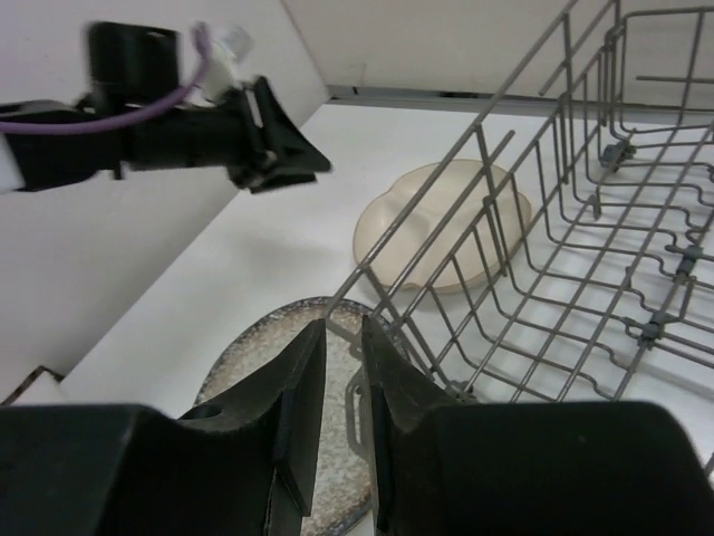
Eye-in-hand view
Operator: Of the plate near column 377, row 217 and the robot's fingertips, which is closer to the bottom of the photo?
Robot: The robot's fingertips
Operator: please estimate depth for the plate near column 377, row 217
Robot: 586 millimeters
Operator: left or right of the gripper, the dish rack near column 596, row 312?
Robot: Right
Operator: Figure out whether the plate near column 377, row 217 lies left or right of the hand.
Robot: Right
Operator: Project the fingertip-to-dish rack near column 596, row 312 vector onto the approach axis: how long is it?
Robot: 145 millimeters
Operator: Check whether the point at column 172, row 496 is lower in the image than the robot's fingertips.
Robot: Yes
